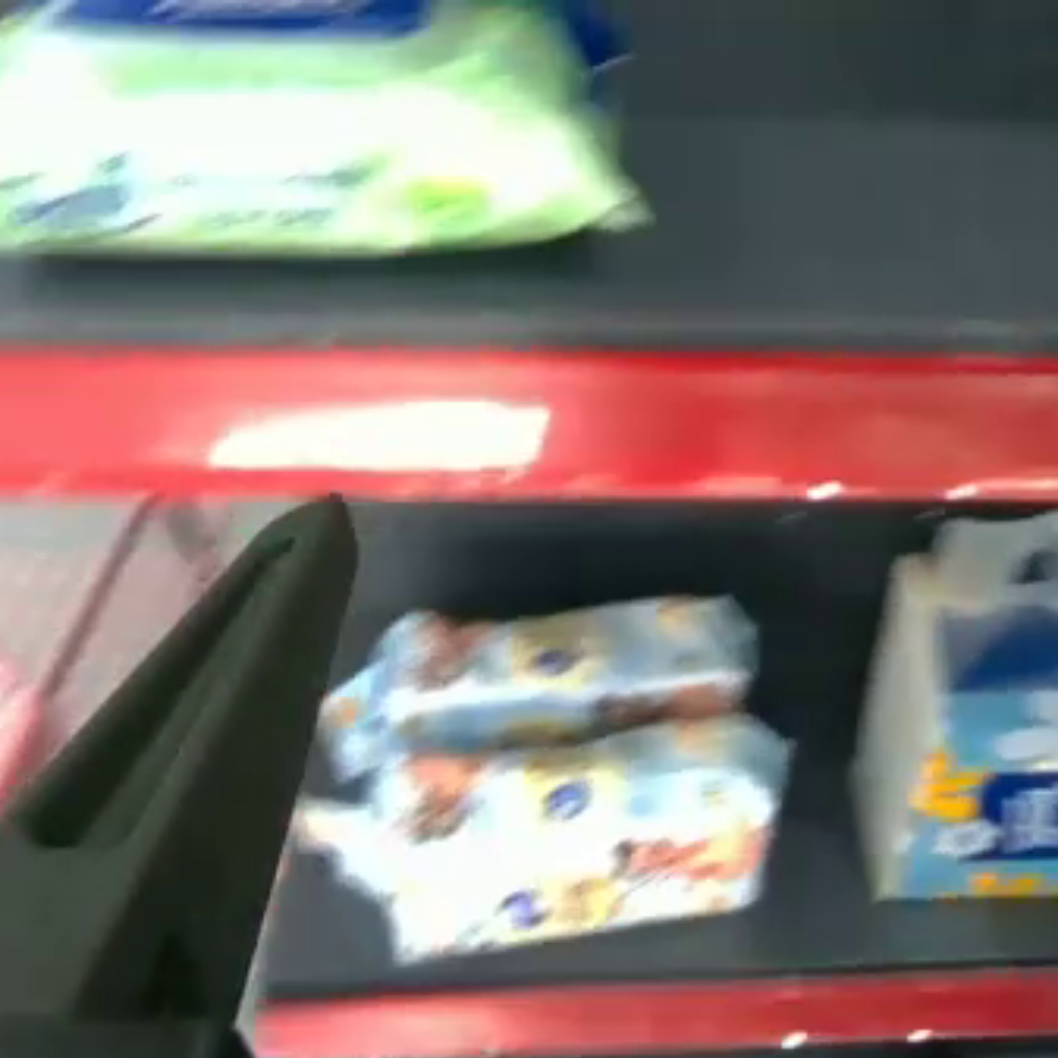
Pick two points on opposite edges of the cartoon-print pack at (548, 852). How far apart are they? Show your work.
Real size ≈ 10.1 cm
Edges: (536, 751), (558, 935)
Size in pixels = √((558 - 536)² + (935 - 751)²) = 185 px
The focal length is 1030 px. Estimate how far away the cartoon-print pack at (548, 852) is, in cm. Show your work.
Distance from the camera = focal length · real size / size in pixels = 1030 · 10.1 / 185 = 56.2 cm
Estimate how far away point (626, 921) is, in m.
0.573
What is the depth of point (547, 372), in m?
0.270
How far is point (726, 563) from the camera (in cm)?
74.8
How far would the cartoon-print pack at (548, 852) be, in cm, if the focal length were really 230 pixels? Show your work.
Distance from the camera = focal length · real size / size in pixels = 230 · 10.1 / 185 = 12.6 cm
